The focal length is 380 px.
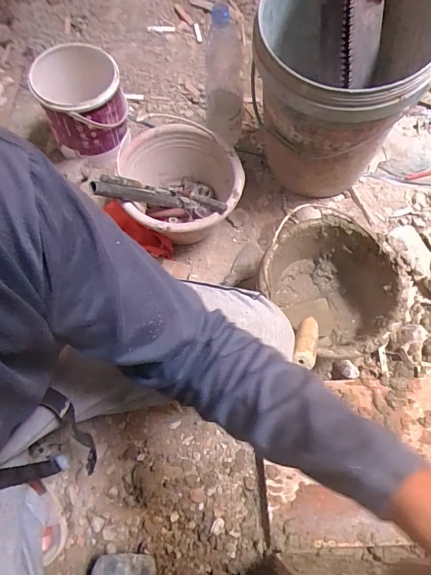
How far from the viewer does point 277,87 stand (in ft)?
2.126

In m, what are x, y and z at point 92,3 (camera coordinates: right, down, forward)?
(-0.377, -0.870, 1.171)

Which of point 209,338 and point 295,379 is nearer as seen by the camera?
point 295,379

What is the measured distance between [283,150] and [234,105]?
0.179 meters

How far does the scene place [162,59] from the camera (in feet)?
3.607

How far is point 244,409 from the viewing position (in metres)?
0.293

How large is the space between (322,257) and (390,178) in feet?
1.202

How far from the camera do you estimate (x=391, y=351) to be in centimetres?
76.8

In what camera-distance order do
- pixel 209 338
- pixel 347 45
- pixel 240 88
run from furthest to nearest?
pixel 240 88, pixel 347 45, pixel 209 338

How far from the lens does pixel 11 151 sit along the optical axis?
0.198m

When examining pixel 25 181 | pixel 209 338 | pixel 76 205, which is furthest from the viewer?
pixel 209 338

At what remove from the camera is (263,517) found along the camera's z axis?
648mm

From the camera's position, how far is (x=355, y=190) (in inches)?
37.17

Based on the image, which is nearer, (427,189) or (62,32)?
(427,189)

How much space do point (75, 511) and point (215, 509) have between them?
239mm

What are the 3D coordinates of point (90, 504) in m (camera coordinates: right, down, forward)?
(-0.211, 0.368, 0.647)

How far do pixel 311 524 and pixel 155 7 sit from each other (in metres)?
1.439

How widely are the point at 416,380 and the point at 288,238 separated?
1.182 feet

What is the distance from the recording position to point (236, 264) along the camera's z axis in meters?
0.859

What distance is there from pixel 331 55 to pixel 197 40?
0.485 m

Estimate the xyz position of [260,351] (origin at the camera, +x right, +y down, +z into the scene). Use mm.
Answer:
(38, 53, 317)

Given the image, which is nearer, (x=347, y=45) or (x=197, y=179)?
(x=347, y=45)

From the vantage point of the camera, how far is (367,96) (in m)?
0.584
